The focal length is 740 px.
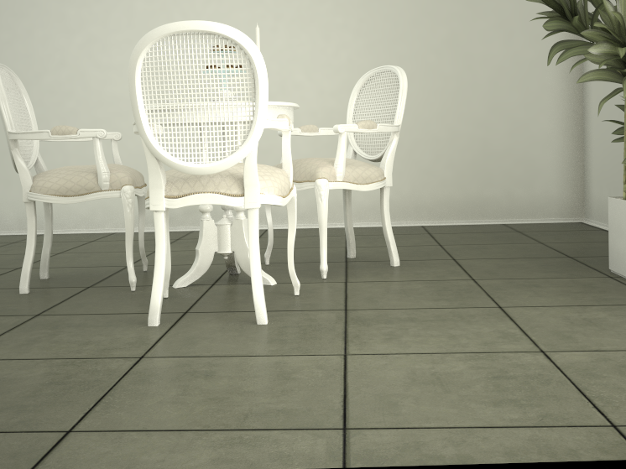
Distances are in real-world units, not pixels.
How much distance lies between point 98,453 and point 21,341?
108 centimetres

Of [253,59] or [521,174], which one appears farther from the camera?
[521,174]

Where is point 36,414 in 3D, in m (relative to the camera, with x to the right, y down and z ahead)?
(-0.66, 0.43, 1.82)

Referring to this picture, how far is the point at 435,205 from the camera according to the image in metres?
5.76

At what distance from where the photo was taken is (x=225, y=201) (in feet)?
8.67

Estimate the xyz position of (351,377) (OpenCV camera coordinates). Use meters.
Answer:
(0.10, 0.38, 2.04)

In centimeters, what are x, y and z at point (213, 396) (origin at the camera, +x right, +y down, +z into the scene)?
(-25, 41, 191)

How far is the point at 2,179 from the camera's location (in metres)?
5.89

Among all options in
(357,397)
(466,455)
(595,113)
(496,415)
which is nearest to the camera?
(466,455)

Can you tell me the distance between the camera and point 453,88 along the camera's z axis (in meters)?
5.65

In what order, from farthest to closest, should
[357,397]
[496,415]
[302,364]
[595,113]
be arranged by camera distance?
[595,113], [302,364], [357,397], [496,415]

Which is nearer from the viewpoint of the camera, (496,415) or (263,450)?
(263,450)

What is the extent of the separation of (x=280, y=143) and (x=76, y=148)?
5.31ft

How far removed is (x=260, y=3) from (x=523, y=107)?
2185 millimetres

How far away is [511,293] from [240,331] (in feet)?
3.91

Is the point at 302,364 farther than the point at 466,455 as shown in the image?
Yes

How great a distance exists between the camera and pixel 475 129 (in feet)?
18.6

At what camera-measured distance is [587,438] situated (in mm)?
1581

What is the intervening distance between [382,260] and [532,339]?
174 centimetres

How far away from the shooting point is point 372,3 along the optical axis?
5.60 meters

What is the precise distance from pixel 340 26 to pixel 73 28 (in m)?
2.10

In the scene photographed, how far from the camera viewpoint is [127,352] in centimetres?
234

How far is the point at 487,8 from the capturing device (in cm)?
556
